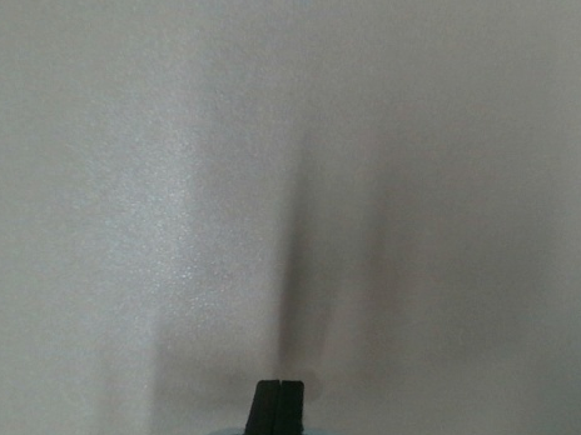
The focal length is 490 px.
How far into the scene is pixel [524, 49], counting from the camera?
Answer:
15.8 centimeters
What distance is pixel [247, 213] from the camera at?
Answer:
15.9 centimeters
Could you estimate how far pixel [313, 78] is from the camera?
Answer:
15.9 centimeters
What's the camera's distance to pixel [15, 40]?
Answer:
15.9 centimeters
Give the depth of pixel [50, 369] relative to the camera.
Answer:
16.0 centimeters
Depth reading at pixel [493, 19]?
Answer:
15.8 centimeters
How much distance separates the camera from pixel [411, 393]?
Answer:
16.0 centimeters
